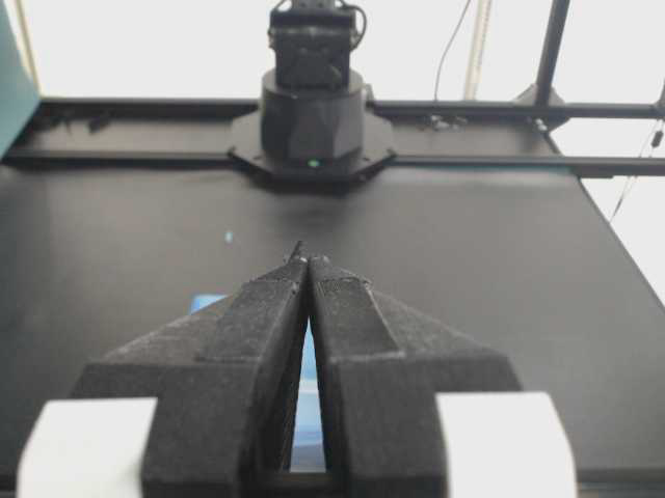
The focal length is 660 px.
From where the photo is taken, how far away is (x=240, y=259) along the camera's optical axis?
0.62 m

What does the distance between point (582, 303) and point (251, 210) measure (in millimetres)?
339

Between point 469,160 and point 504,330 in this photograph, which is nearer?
point 504,330

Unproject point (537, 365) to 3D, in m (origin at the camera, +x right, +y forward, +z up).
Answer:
(0.165, 0.500, -0.092)

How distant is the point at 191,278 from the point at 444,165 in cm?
36.4

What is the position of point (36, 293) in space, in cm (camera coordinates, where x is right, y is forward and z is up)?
(-24.5, 57.0, -4.2)

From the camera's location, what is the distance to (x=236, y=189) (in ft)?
2.45

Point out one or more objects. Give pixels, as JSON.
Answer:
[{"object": "towel", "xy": [205, 301]}]

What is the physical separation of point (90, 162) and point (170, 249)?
9.25 inches

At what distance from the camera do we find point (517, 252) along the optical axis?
2.096 feet

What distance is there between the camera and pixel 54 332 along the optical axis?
526mm

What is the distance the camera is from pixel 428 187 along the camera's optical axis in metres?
0.76

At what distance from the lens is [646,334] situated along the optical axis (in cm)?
53.6

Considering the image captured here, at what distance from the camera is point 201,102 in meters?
0.93

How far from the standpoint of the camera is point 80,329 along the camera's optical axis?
53.0 cm

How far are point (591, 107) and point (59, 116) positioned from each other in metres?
0.76

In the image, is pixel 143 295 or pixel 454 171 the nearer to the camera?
pixel 143 295

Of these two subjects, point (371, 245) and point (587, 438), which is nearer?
point (587, 438)
